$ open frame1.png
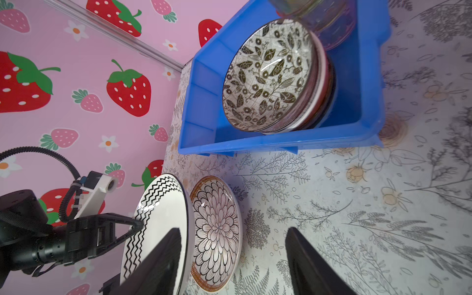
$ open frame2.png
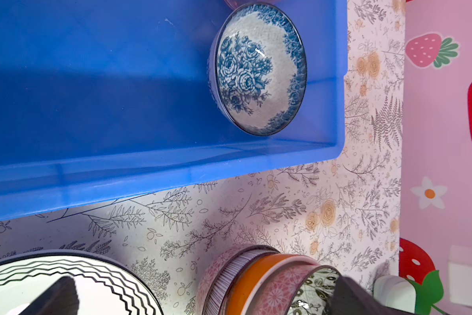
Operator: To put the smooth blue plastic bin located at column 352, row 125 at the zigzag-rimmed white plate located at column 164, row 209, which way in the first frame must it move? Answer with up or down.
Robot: down
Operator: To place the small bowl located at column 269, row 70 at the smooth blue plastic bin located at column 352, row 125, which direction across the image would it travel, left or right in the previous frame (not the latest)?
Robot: right
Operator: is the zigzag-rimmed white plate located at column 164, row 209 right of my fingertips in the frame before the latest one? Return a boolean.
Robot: false
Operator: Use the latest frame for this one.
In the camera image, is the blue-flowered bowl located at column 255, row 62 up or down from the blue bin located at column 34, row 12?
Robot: down
